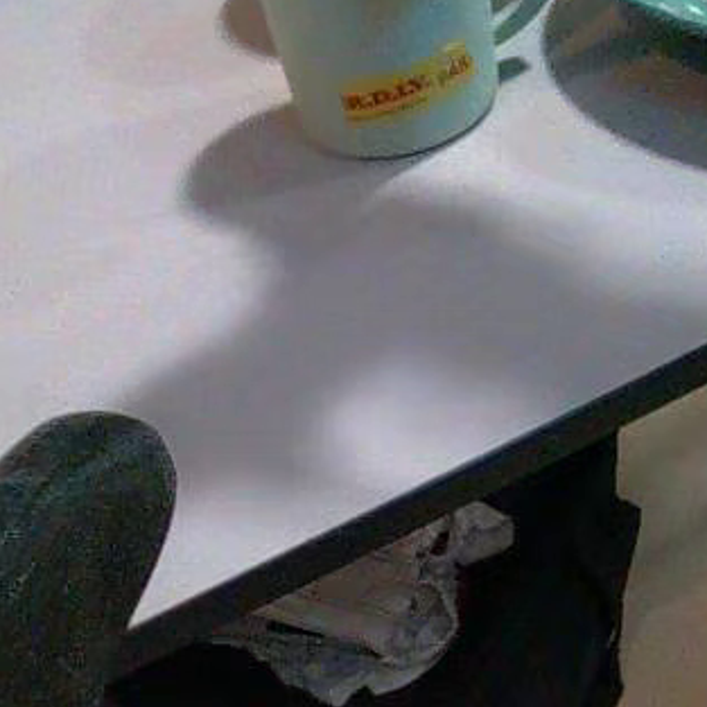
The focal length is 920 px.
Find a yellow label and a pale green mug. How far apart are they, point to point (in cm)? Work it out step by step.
Yellow label: at (373, 98), depth ≈ 30.2 cm
Pale green mug: at (389, 55), depth ≈ 28.8 cm
Offset across the image ≈ 1.1 cm
Depth offset = 30.2 - 28.8 = 1.4 cm
Straight-line distance = √(offset across the image² + depth offset²) = √(1.1² + 1.4²) = 1.8 cm
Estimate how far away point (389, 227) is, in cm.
29.0
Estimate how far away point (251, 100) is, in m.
0.356
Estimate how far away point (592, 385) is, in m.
0.240
